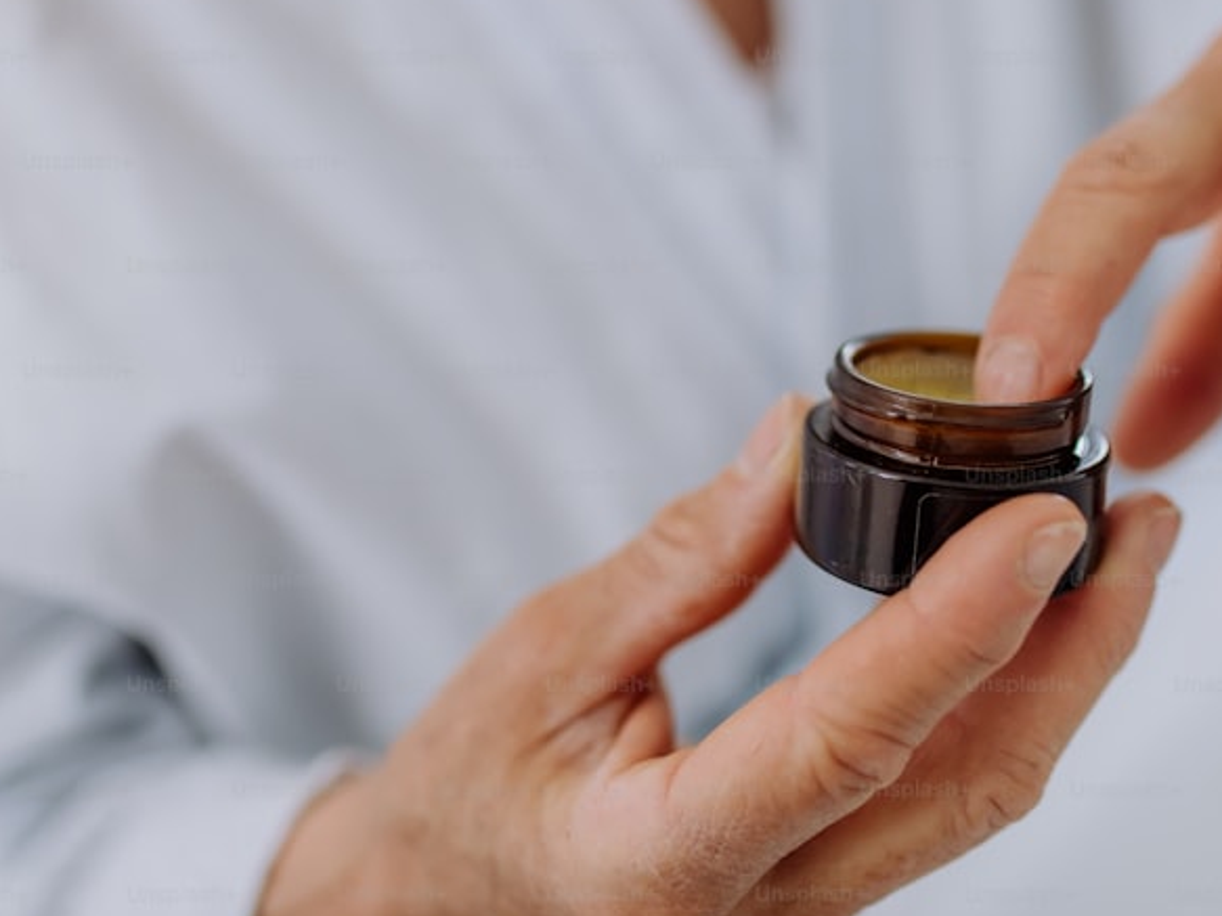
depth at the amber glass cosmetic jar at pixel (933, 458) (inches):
12.3
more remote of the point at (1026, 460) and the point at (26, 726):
point at (26, 726)
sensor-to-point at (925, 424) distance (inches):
12.3
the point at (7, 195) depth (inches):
17.3
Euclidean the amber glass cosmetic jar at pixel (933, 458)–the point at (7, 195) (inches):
9.2
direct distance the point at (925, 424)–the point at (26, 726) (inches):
9.8
